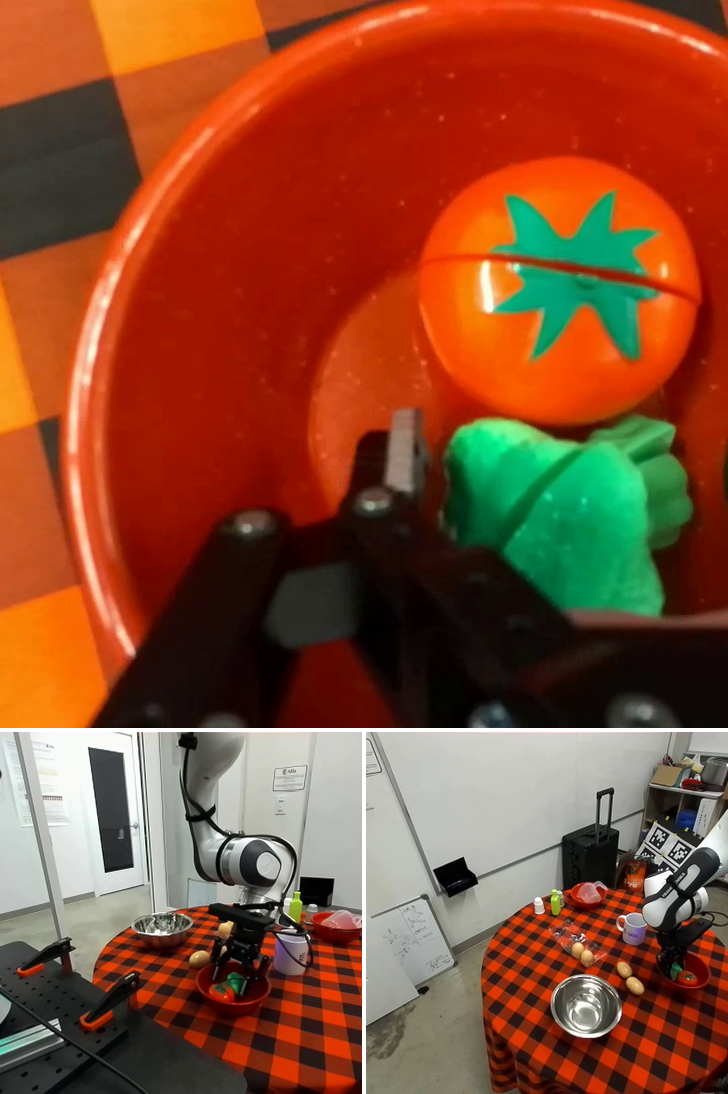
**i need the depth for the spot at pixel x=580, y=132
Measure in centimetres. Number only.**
15.8

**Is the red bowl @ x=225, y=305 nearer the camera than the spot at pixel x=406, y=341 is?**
yes

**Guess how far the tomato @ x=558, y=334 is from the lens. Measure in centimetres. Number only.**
14.0

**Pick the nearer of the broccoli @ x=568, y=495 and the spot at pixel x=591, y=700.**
spot at pixel x=591, y=700

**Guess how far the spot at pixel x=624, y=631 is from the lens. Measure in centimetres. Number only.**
9.3

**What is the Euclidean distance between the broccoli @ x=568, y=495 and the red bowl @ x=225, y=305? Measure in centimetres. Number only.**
8.0

